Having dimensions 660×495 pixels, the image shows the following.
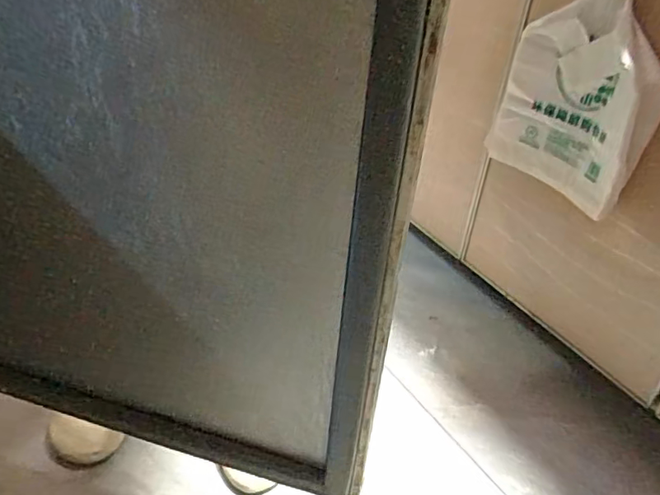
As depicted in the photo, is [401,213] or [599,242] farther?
[599,242]

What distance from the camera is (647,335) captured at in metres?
0.76

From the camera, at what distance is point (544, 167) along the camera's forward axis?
0.79 m

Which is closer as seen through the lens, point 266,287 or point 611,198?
point 266,287

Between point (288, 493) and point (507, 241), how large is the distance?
1.779ft

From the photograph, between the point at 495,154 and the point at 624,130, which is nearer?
the point at 624,130

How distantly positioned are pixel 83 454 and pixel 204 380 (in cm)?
36.1

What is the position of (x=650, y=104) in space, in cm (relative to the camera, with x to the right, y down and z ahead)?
(38.2, -17.1, 62.9)

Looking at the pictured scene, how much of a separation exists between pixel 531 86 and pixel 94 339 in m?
0.64

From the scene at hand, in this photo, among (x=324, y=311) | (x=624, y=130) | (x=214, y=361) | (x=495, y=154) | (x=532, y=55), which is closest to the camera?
(x=324, y=311)

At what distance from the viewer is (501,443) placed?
85.5 cm

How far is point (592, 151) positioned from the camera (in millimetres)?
725

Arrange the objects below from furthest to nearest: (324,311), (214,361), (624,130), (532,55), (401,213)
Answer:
(532,55), (624,130), (214,361), (324,311), (401,213)

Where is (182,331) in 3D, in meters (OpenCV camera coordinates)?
(-0.130, 0.075, 0.499)

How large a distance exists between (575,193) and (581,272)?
15.4cm

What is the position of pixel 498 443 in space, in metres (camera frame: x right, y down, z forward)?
(0.268, 0.313, 0.851)

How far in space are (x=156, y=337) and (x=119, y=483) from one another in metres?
0.37

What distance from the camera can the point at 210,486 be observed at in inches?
29.37

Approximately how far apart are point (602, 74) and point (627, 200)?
184 mm

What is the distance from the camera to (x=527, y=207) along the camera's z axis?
902mm

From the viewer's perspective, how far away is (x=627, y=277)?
774 millimetres

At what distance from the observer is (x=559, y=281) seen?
2.854ft

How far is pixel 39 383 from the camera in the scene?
569 millimetres
